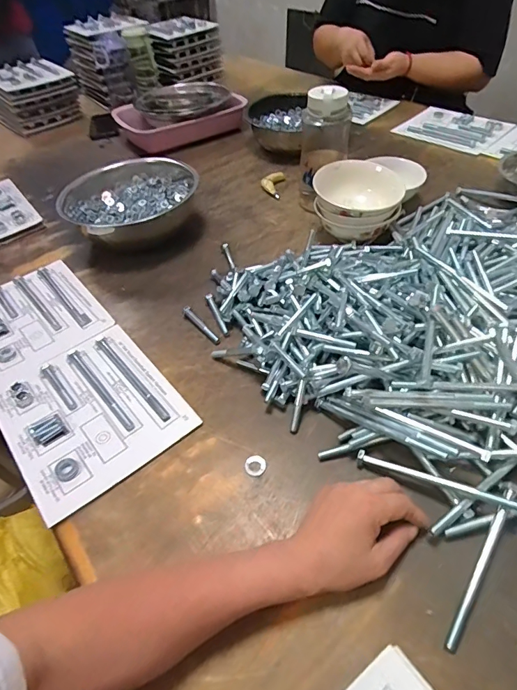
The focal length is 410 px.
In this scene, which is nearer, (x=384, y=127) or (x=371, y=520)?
(x=371, y=520)

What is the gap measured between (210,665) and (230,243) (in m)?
0.612

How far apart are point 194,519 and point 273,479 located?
0.301ft

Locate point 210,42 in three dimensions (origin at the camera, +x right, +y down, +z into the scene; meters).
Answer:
(-0.175, -1.108, 1.514)

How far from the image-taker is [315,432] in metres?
0.485

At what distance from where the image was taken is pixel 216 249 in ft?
2.427

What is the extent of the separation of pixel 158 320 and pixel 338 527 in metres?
0.415

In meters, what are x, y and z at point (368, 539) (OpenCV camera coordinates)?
(0.094, 0.166, 0.352)

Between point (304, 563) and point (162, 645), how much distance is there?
0.402ft

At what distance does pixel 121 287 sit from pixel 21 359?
0.195 metres

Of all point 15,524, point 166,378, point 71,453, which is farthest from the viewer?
point 15,524

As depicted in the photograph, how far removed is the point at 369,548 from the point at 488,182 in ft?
2.700

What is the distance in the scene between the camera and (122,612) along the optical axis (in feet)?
0.985

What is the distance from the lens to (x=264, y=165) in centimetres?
102.6

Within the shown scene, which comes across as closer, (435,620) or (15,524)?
(435,620)

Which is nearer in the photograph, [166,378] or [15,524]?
[166,378]

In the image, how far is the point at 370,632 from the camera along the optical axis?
355 mm

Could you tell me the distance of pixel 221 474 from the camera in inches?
17.86

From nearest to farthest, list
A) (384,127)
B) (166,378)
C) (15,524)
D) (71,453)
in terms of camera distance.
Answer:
(71,453) → (166,378) → (15,524) → (384,127)

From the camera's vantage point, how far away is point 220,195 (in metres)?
0.901

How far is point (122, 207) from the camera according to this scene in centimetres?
84.3

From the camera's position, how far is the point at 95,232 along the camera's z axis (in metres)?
0.764

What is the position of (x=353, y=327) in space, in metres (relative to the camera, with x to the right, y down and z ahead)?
(0.121, -0.023, 0.527)
